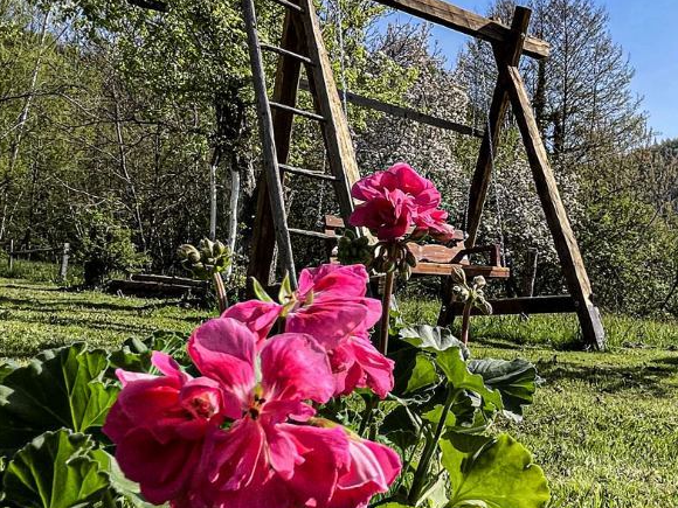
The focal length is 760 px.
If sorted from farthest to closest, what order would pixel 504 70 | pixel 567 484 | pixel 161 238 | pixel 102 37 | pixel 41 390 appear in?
pixel 161 238 → pixel 102 37 → pixel 504 70 → pixel 567 484 → pixel 41 390

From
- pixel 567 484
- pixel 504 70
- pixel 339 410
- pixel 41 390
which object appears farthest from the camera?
pixel 504 70

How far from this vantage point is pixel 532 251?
8.52m

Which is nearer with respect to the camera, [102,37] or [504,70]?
[504,70]

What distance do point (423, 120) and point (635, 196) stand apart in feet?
31.2

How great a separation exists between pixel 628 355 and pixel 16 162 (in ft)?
51.1

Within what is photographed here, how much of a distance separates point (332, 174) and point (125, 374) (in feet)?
11.3

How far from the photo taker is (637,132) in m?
15.7

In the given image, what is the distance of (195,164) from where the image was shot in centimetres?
1385

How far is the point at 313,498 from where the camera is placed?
0.57 metres

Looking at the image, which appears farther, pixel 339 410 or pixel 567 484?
pixel 567 484

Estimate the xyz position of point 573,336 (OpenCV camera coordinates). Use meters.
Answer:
(2.47, 0.87, 7.69)

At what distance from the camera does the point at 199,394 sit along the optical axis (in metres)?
0.54

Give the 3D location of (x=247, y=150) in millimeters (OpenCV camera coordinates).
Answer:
(-1009, -1207, 8861)

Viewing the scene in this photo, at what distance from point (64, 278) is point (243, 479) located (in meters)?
13.6

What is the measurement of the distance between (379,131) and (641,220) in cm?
465

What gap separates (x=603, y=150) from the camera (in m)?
15.2

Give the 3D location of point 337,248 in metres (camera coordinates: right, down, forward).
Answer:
(0.00, -0.01, 1.09)

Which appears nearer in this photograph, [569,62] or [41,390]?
[41,390]

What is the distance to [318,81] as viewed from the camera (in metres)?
4.10

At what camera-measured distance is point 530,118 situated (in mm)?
5407

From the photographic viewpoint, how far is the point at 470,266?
12.0 feet

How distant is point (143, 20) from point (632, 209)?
7.85 metres
